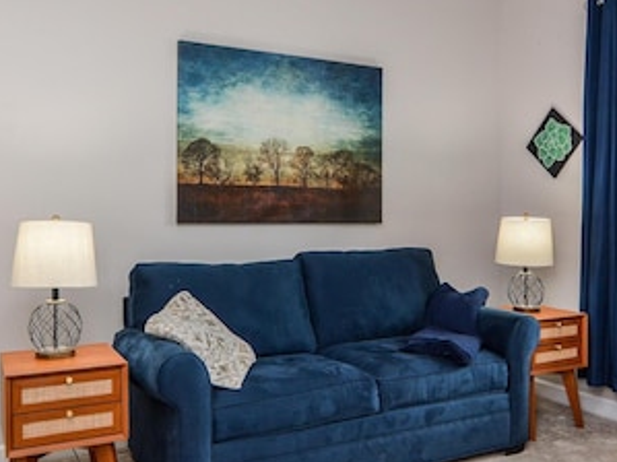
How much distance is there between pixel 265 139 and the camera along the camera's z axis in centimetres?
357

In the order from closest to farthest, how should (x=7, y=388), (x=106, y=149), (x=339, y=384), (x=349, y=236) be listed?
(x=7, y=388), (x=339, y=384), (x=106, y=149), (x=349, y=236)

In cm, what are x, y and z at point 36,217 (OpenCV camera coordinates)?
(-126, -6, 306)

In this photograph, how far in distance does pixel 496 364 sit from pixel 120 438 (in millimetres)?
1729

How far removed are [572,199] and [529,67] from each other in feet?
3.03

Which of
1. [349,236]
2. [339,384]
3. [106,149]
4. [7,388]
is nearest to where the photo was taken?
[7,388]

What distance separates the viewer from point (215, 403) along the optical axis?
246cm

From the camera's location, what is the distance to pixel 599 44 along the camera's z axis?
3638 millimetres

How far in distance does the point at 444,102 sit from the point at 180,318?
237 cm

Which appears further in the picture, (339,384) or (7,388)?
(339,384)

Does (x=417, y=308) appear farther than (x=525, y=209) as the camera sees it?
No

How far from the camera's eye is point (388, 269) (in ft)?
11.8

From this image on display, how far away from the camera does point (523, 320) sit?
316cm

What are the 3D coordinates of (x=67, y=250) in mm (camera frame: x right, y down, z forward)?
(-902, 72, 2467)

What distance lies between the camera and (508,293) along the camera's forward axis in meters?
4.08

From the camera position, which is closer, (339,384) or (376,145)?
(339,384)

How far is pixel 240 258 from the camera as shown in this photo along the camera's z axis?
356cm

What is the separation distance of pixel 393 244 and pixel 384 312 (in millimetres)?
656

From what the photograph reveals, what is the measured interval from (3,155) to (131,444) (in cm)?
144

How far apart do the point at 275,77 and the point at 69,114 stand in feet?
3.59

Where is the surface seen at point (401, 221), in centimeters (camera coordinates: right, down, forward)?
(57, -6, 406)

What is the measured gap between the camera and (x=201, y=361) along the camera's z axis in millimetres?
2422

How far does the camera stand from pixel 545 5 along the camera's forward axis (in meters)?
4.08
